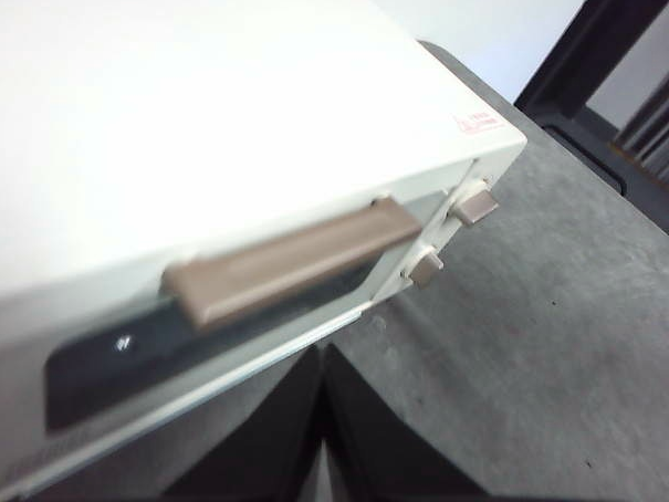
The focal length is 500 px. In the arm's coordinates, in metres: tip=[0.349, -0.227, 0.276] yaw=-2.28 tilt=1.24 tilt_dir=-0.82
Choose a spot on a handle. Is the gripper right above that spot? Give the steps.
Handle: pixel (218, 289)
Where the gripper would land: (283, 441)
Gap right in the picture ~ -0.028 m
Gap up in the picture ~ 0.062 m
Picture right, in the arm's axes = (cos(yaw), sin(yaw)) = (cos(-2.28), sin(-2.28)) = (-0.651, -0.759)
Picture up, in the arm's axes = (-sin(yaw), cos(yaw)) = (0.759, -0.651)
Move = gap right * picture right + gap up * picture up = -0.028 * (-0.651, -0.759) + 0.062 * (0.759, -0.651) = (0.065, -0.019) m
New position = tip + move = (0.349, -0.227) + (0.065, -0.019) = (0.414, -0.246) m
Length of the move = sqrt(0.065**2 + (-0.019)**2) = 0.068 m
Lined up (within 0.02 m)? 0.068 >= 0.02, so no
